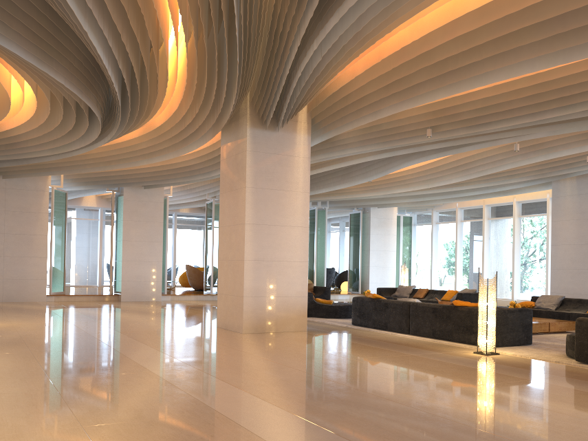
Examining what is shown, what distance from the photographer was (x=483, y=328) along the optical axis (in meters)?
8.21

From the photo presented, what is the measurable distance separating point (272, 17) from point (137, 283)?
1318 cm

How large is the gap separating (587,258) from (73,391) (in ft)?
43.2

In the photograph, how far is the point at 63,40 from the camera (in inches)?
307

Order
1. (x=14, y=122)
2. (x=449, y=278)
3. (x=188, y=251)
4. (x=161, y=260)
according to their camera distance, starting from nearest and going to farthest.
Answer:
(x=14, y=122) → (x=161, y=260) → (x=449, y=278) → (x=188, y=251)

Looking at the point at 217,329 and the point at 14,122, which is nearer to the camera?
the point at 217,329

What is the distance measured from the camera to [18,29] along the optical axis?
6.99 metres

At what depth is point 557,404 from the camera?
16.8ft

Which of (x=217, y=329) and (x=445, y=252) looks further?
(x=445, y=252)

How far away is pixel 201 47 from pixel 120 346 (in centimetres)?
503

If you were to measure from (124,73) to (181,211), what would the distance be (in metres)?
19.2

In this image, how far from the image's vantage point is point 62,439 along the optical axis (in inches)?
153

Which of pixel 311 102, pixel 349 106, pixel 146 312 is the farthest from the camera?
pixel 146 312

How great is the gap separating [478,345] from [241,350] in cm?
358

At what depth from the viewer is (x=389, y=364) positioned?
720 cm

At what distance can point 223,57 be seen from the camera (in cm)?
940

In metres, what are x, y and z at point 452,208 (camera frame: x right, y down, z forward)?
(6.00, -0.44, 22.93)

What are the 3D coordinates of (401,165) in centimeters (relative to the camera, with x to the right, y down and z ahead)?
(251, -128, 1428)

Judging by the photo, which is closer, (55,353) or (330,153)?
(55,353)

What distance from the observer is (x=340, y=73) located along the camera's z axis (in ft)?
30.1

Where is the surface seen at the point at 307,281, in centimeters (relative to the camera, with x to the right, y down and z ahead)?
(24, 109, 1094)

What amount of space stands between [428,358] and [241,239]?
13.6ft

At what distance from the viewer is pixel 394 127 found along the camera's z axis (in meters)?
11.4
